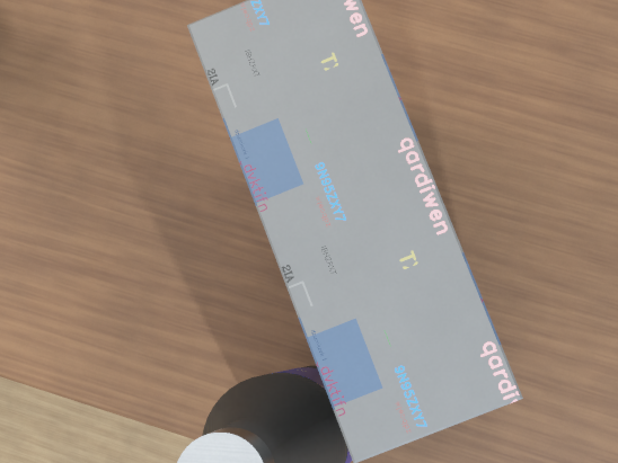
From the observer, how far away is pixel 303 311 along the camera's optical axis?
32.7cm

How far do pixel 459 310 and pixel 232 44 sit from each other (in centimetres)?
12.4

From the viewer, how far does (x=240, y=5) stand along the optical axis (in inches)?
13.49

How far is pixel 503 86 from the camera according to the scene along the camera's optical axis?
536mm

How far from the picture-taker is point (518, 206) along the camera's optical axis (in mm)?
527

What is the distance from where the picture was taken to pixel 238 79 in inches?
13.37

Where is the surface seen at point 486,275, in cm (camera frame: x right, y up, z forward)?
(10.0, -2.5, 52.5)

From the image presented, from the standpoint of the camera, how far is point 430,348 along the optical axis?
319 millimetres

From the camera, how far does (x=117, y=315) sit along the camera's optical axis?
1.811ft

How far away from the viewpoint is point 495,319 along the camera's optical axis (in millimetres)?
522

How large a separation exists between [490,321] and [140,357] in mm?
282

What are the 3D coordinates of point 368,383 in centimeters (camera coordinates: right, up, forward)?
(2.0, -5.2, 32.1)

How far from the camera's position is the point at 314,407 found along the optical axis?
1.253 ft

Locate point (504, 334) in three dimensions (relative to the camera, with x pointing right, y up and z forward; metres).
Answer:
(0.109, -0.057, 0.520)
